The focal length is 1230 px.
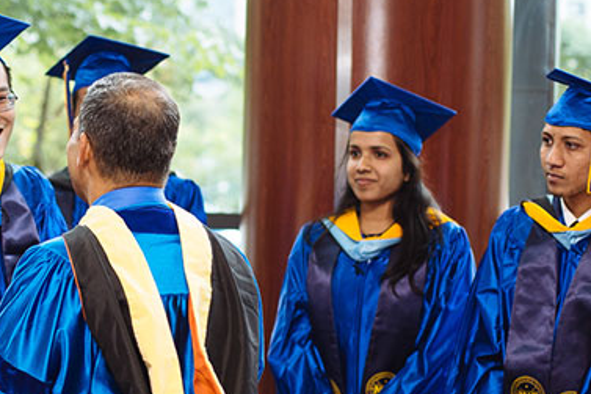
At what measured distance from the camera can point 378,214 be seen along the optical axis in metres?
3.72

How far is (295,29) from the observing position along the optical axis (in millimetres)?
4289

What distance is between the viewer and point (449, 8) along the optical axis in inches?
168

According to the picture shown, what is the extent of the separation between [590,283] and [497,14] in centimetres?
134

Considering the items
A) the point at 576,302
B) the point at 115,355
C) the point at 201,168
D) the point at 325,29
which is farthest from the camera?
the point at 201,168

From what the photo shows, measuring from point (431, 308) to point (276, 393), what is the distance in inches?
28.9

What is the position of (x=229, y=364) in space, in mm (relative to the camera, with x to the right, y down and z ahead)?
(-117, 298, 2183)

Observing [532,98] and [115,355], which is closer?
[115,355]

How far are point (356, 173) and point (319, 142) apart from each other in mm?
618

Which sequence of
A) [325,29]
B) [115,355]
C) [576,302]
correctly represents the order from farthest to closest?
[325,29], [576,302], [115,355]

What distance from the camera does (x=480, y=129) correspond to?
4343 mm

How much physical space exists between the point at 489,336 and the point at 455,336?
5.7 inches

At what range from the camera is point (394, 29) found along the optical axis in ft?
13.9

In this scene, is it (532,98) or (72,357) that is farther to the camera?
(532,98)

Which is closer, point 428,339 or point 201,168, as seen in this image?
point 428,339

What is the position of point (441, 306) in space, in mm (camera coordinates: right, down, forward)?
(420, 317, 3580)

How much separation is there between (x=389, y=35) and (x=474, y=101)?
1.24 ft

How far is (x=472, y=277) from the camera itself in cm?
367

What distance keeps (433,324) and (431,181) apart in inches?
32.7

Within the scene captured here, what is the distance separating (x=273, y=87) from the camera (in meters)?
4.32

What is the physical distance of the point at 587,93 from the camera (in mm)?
3518

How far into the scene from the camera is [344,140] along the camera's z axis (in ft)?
14.0

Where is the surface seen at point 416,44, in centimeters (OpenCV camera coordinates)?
(41, -52, 425)
